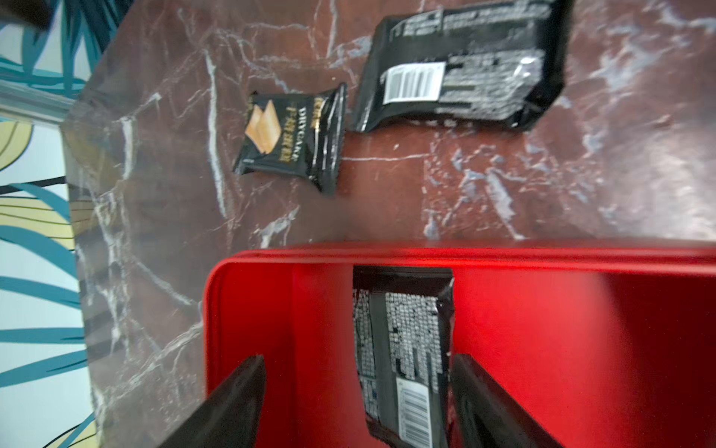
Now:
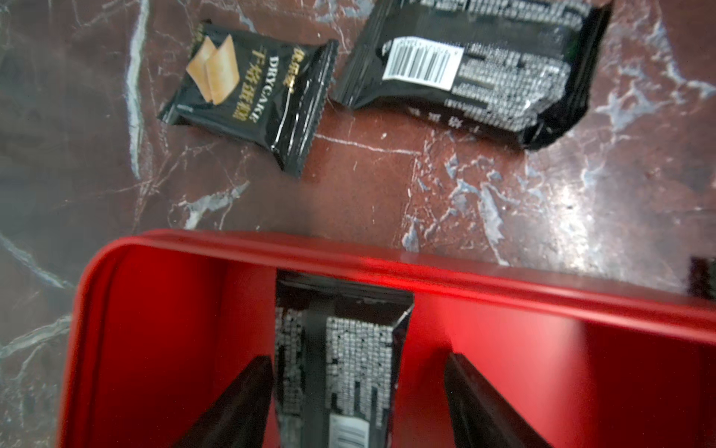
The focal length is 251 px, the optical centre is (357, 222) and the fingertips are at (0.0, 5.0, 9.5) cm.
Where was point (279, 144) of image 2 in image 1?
[315, 173]
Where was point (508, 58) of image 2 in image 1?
[483, 60]
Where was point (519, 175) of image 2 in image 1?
[521, 154]
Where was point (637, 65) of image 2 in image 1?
[628, 22]
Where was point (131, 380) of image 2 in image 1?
[239, 357]
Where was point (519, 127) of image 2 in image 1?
[506, 115]
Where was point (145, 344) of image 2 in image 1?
[244, 332]
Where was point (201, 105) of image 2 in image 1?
[258, 156]
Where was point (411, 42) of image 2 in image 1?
[401, 68]
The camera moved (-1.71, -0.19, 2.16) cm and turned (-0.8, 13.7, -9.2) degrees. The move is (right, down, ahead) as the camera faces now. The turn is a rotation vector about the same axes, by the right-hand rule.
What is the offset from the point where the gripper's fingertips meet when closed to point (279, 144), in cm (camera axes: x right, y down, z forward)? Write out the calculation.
In image 1: (315, 173)
Lens distortion: small
Corrected for the turn = (315, 173) rotated by (0.8, -13.7, 9.2) degrees = (259, 154)
Disparity in x = 259 - 279 = -20 px
Pixels from centre = 259 - 357 = -98 px
Depth = (focal length * move right - pixels from centre * move ahead) / disparity = (251 * (-1.71) - (-98) * 2.16) / (-20) = (-429.21 - (-211.68)) / (-20) = -217.53 / (-20) = 10.9 cm
Right of the camera ~ -3.4 cm
Down from the camera ~ -3.2 cm
From the fingertips = (right, down, depth) - fingertips = (-3.4, -3.2, 10.9) - (0.0, 5.0, 9.5) = (-3.4, -8.2, 1.4) cm
Between the fingers? no
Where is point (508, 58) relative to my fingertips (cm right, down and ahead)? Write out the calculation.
In image 1: (483, 60)
Lens distortion: small
Corrected for the turn = (483, 60) rotated by (0.8, -13.7, 9.2) degrees = (437, 86)
Disparity in x = 437 - 508 = -71 px
Pixels from centre = 437 - 357 = 80 px
Depth = (focal length * move right - pixels from centre * move ahead) / disparity = (251 * (-1.71) - 80 * 2.16) / (-71) = (-429.21 - 172.8) / (-71) = -602.01 / (-71) = 8.5 cm
Right of the camera ~ 5.1 cm
Down from the camera ~ -5.2 cm
From the fingertips = (right, down, depth) - fingertips = (5.1, -5.2, 8.5) - (0.0, 5.0, 9.5) = (5.1, -10.2, -1.0) cm
Between the fingers? no
